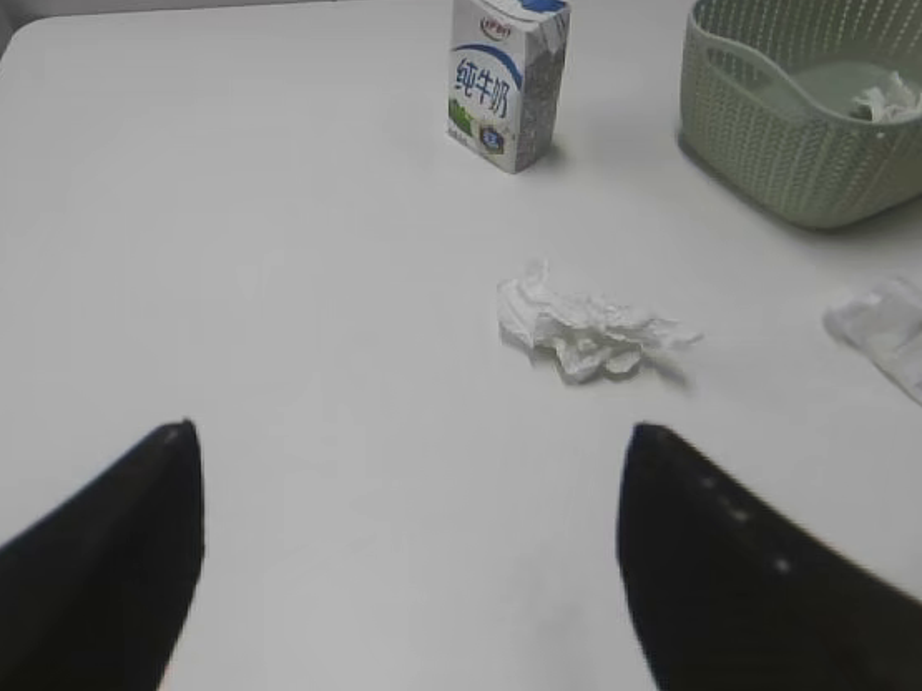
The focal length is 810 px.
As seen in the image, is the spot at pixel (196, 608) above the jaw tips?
no
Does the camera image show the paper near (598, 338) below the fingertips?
no
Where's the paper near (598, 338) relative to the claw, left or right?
right
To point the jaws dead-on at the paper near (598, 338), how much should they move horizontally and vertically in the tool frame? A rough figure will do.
right: 10 centimeters and down: 10 centimeters
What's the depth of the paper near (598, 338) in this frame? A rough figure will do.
39 centimeters
